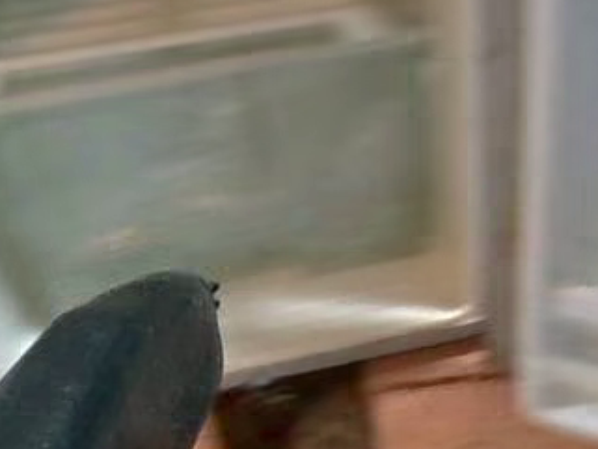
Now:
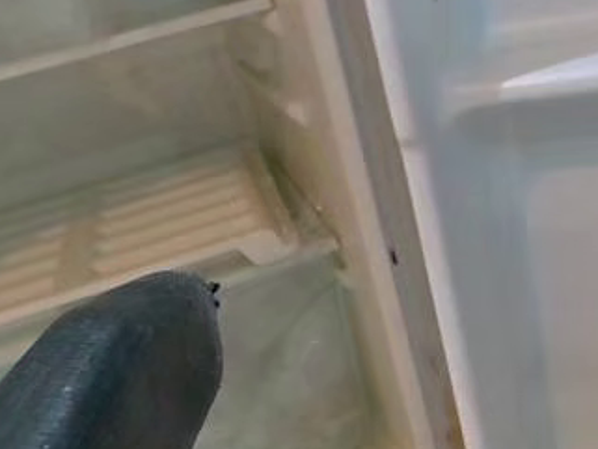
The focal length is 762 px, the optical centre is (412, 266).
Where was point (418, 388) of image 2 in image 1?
[480, 188]
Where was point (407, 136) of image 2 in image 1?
out of view
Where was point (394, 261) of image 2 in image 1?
[486, 61]
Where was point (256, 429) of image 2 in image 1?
[316, 201]
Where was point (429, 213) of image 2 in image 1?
[544, 14]
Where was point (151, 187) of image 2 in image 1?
out of view
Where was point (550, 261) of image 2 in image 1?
out of view
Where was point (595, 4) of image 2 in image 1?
out of view
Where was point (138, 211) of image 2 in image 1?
out of view
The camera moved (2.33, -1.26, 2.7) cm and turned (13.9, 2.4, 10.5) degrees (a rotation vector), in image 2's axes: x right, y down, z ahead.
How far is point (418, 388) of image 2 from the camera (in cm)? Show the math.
In image 1: (480, 188)
Lens distortion: small
Corrected for the turn = (480, 188) rotated by (-13.9, -2.4, -10.5) degrees = (450, 365)
Shift in x = 450 - 418 = 32 px
Pixels from centre = 450 - 412 = 38 px
Depth = (focal length * move right - pixels from centre * move ahead) / shift = (762 * 2.33 - 38 * 2.7) / 32 = (1775.46 - 102.6) / 32 = 1672.86 / 32 = 52.3 cm
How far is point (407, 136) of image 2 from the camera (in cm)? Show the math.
In image 1: out of view, so can't triangulate
Depth ≈ 31.6 cm
